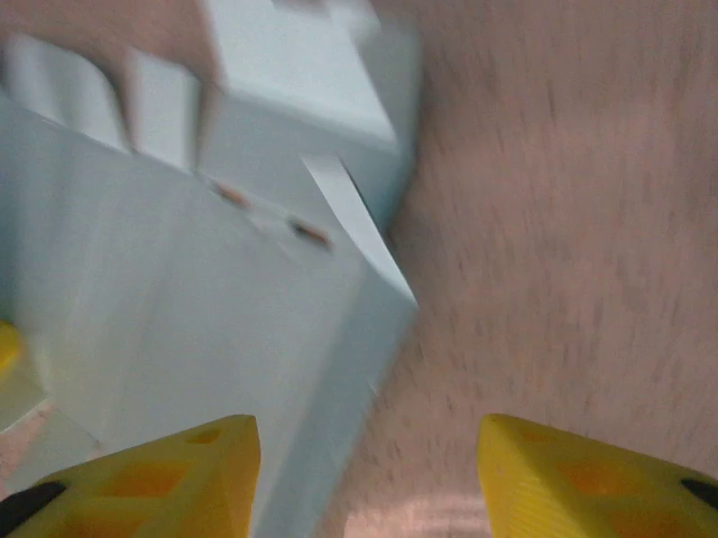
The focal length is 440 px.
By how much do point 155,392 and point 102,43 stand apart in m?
0.181

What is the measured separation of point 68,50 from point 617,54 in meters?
0.261

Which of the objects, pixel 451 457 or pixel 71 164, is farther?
pixel 71 164

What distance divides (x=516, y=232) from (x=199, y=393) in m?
0.159

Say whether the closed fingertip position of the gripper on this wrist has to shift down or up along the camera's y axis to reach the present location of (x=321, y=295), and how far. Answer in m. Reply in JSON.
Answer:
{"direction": "up", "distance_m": 0.025}

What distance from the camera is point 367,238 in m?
0.178

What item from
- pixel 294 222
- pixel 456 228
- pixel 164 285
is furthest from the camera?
pixel 164 285

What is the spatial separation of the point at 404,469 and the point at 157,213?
0.163m

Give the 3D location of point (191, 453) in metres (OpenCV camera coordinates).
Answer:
(-0.028, 0.030, 0.073)

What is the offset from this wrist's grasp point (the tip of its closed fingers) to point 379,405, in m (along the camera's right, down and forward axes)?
(0.006, 0.019, 0.085)

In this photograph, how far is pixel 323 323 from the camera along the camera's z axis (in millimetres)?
185

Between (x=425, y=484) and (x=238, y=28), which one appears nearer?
(x=425, y=484)

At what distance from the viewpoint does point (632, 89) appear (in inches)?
5.76

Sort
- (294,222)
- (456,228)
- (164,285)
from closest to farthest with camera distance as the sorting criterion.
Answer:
(456,228) → (294,222) → (164,285)

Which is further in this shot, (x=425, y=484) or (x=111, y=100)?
(x=111, y=100)

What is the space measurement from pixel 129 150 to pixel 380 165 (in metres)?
0.133

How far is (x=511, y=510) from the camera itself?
75 mm

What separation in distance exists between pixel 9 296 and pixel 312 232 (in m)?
0.196

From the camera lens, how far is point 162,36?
21.1 centimetres

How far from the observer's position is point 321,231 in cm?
18.5

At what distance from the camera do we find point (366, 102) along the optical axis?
0.177m

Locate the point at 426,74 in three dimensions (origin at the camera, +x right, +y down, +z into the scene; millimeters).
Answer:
(26, -77, 169)

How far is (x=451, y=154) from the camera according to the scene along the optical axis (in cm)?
16.7

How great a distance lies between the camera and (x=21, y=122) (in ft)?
0.803

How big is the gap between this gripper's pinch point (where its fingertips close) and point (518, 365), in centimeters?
8.8

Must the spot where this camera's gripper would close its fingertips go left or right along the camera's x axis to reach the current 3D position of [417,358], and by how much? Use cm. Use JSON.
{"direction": "right", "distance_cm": 2.1}

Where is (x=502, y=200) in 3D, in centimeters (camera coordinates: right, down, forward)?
(5.2, -2.7, 16.1)
